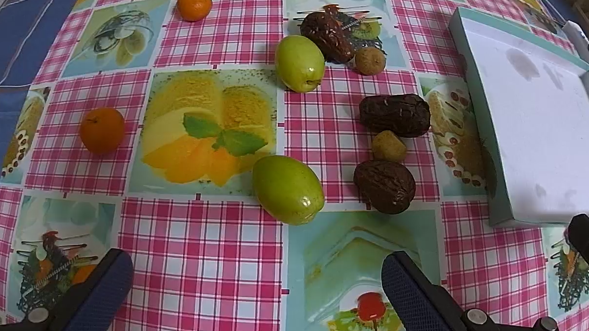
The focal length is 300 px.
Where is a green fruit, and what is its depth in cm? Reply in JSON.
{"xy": [288, 190], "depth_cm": 17.7}
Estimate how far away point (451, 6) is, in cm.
26.8
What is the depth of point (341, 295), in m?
0.177
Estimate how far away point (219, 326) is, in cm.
17.4
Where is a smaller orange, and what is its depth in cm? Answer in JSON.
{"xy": [101, 131], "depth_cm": 20.8}
